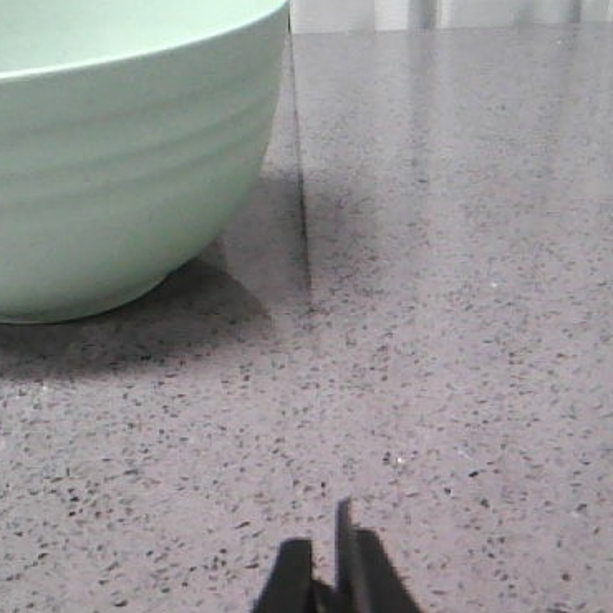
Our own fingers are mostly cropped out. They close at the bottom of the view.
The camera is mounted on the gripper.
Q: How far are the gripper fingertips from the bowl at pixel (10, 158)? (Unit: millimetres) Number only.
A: 154
